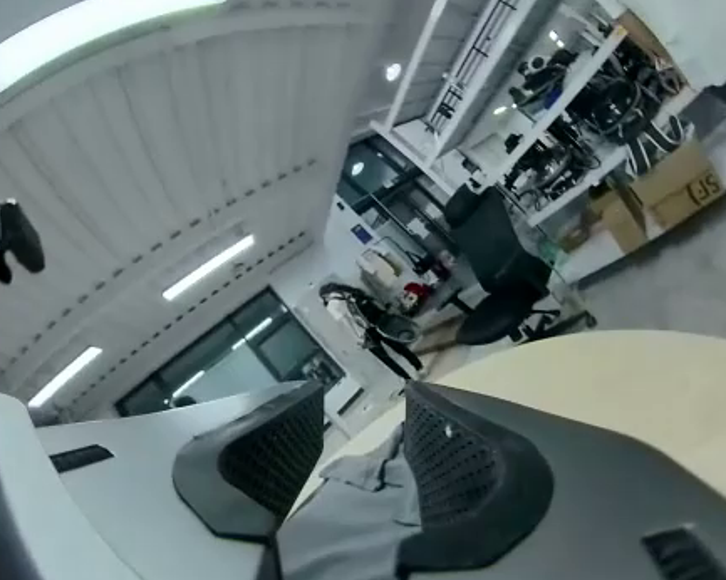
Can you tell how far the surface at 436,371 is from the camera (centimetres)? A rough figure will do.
258 centimetres
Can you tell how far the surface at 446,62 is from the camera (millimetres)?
1391 millimetres
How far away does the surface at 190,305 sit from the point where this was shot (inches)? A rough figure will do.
144 inches
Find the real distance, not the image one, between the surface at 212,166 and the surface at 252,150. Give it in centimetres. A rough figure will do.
45 centimetres
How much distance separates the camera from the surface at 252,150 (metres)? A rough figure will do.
2.17 metres
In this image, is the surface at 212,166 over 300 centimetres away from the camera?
No
